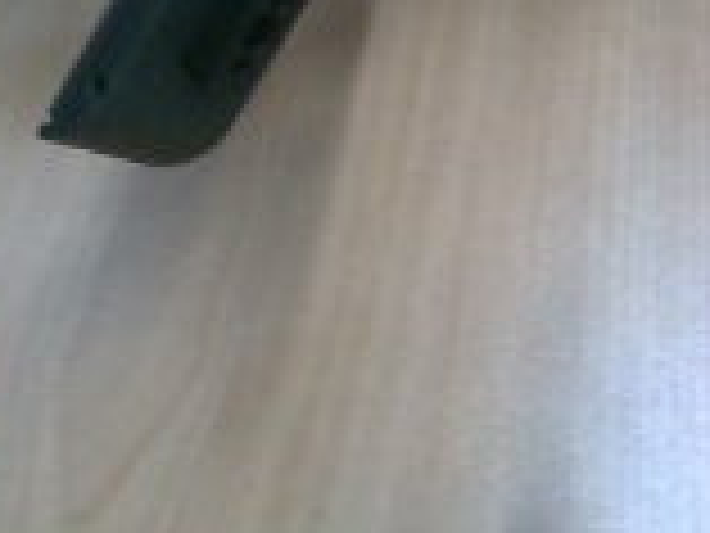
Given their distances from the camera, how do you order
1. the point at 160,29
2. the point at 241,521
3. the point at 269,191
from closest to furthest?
the point at 160,29 → the point at 241,521 → the point at 269,191

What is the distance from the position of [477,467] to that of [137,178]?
8.0 centimetres

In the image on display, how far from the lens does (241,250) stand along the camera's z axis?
0.174 metres

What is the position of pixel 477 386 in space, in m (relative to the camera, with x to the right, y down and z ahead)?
(0.020, 0.019, 0.162)

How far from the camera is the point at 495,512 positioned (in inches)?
5.99

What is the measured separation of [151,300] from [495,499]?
0.066 meters

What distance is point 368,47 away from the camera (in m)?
0.196

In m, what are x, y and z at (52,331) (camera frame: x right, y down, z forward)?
(-0.052, 0.011, 0.166)

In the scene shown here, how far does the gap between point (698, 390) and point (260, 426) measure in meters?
0.071

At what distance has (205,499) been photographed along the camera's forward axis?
0.501 feet

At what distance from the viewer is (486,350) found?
0.165 metres

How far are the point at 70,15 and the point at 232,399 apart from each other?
3.65 inches

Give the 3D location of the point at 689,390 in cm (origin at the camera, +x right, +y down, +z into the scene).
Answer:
(5.4, 2.0, 16.2)

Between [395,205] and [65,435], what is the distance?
69 millimetres

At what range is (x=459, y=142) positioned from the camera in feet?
0.606

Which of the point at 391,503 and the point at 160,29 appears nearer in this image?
the point at 160,29

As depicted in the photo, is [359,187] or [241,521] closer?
[241,521]

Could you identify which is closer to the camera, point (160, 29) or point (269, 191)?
point (160, 29)

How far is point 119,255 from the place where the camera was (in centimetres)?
17.3

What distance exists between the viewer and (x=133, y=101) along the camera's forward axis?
0.409ft

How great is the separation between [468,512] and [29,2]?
13.6 cm

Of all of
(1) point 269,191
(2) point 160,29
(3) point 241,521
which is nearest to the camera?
(2) point 160,29

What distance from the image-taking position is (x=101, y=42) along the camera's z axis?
0.124 meters
